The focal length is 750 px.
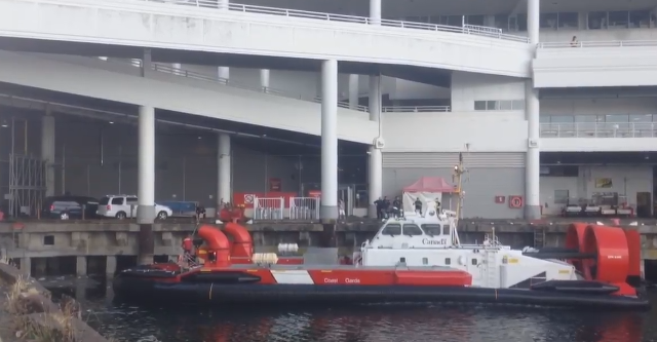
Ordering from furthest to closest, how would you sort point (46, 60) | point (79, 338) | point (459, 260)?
point (46, 60) → point (459, 260) → point (79, 338)

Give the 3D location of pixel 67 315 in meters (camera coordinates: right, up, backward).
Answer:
(-4.13, -2.29, -11.90)

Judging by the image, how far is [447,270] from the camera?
80.0ft

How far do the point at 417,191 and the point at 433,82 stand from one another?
25.6 feet

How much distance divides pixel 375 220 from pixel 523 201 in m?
9.44

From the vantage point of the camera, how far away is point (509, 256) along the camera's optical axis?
2459 cm

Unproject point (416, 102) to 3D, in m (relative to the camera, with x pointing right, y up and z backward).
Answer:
(5.27, 4.13, -45.12)

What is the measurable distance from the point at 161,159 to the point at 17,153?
331 inches

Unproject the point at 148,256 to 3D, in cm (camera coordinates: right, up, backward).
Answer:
(-771, -365, -3221)

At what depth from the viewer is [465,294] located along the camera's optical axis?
2363 cm

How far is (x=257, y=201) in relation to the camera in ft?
123

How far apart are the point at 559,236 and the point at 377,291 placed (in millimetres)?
11840

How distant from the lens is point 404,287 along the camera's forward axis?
23.8m

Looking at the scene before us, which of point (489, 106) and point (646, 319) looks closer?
point (646, 319)

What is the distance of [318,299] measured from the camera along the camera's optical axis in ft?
78.5

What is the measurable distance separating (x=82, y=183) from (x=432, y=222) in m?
29.1

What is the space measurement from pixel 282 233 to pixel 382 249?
8685 mm

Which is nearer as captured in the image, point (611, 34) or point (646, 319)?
point (646, 319)

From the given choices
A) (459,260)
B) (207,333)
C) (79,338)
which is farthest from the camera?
(459,260)

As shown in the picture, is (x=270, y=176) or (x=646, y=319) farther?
(x=270, y=176)

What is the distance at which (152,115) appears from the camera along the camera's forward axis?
3466cm

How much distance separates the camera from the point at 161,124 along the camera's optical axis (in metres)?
41.9

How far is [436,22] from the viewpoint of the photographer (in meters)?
47.2
